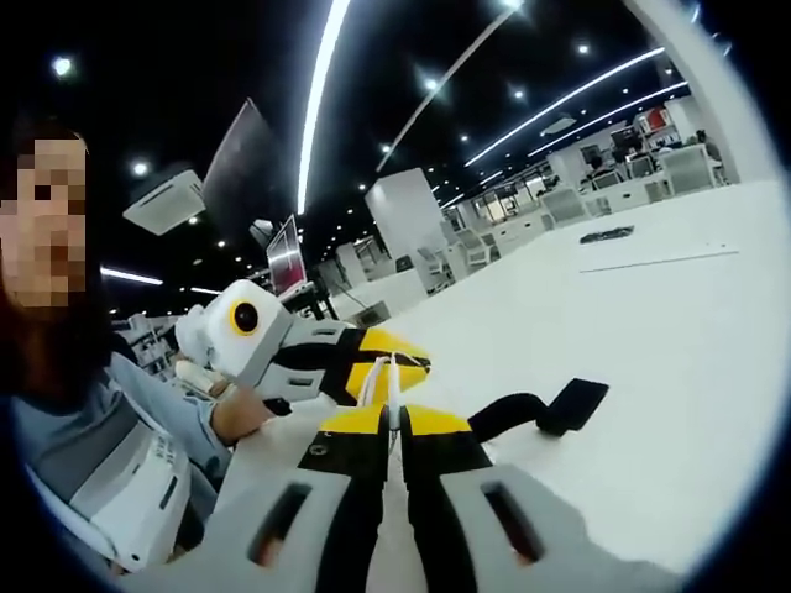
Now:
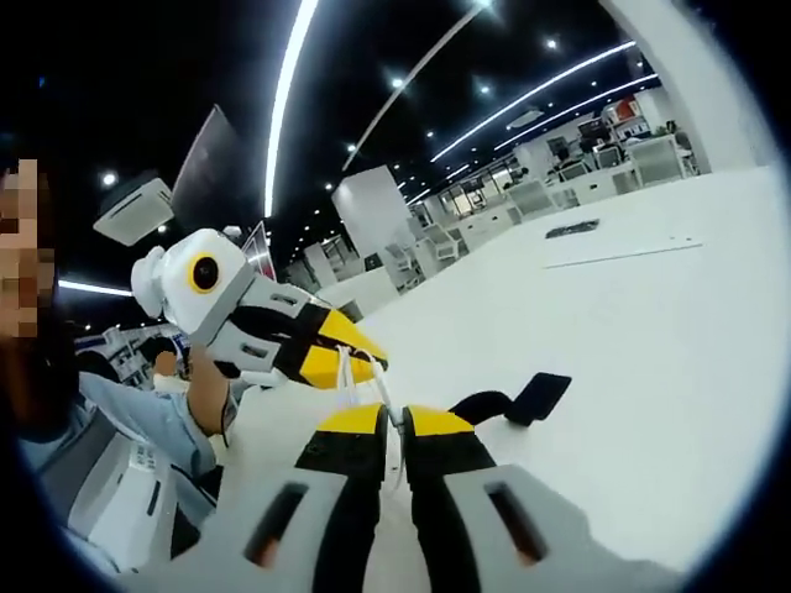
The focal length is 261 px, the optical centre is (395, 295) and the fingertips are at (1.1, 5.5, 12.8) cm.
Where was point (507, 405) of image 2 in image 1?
[540, 411]
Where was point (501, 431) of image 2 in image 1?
[532, 440]
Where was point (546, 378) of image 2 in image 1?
[583, 385]
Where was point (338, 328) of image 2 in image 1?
[376, 340]
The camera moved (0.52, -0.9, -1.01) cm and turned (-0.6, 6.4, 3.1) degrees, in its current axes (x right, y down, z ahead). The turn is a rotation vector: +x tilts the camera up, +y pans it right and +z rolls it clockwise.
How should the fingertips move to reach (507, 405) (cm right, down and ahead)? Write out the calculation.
Match in image 1: (540, 411)
Lens distortion: too large to triangulate
Depth ≈ 17.1 cm
Right of the camera ≈ 8.4 cm
Down from the camera ≈ 8.3 cm
From the fingertips = (right, down, depth) - fingertips = (8.4, 8.3, 17.1) - (1.1, 5.5, 12.8) = (7.3, 2.8, 4.3) cm
Between the fingers? no
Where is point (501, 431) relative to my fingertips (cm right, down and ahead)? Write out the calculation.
Match in image 1: (532, 440)
Lens distortion: too large to triangulate
Depth ≈ 15.7 cm
Right of the camera ≈ 7.6 cm
Down from the camera ≈ 9.7 cm
From the fingertips = (right, down, depth) - fingertips = (7.6, 9.7, 15.7) - (1.1, 5.5, 12.8) = (6.5, 4.2, 2.9) cm
Between the fingers? no
